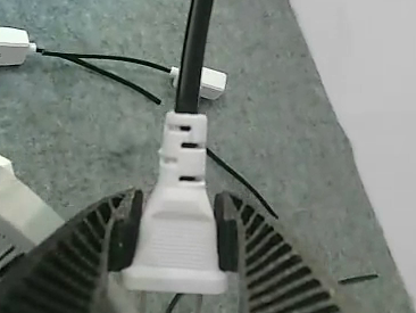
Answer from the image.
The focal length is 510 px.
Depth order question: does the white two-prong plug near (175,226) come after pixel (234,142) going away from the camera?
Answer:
nope
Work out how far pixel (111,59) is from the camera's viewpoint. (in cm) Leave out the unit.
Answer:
47.3
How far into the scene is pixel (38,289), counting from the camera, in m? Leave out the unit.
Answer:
0.091
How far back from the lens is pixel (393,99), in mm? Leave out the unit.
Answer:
548
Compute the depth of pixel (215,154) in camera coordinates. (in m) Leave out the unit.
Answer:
0.497
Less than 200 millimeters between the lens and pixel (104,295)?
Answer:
yep
